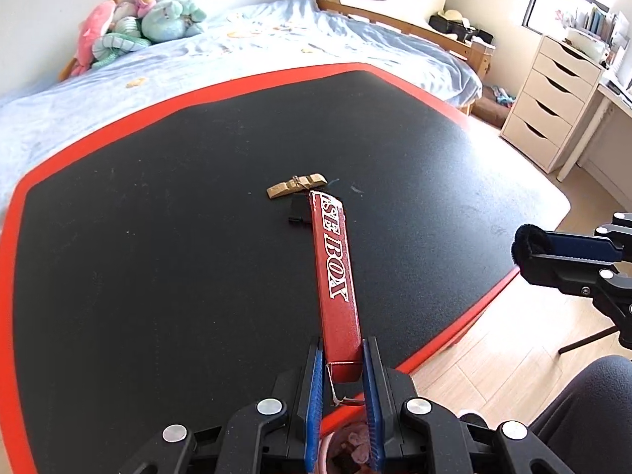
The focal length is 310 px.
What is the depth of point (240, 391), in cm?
18.5
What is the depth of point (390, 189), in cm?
31.3
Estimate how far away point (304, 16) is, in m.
1.083
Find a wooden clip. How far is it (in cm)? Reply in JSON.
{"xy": [295, 184], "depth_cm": 28.9}
